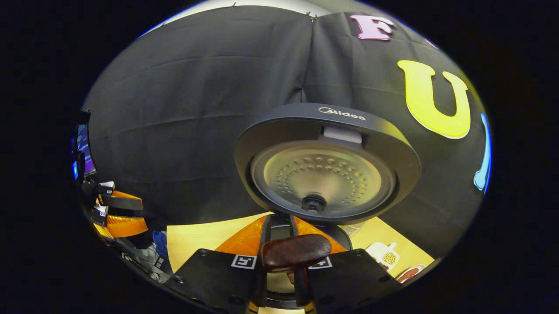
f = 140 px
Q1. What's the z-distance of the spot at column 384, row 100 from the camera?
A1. Around 16.9 inches.

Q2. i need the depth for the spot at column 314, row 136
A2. Around 4.0 inches.

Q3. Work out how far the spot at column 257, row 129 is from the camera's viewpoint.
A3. Around 4.4 inches.

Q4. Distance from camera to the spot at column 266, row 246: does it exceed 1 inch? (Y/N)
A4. Y.

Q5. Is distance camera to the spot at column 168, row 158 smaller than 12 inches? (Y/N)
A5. N.

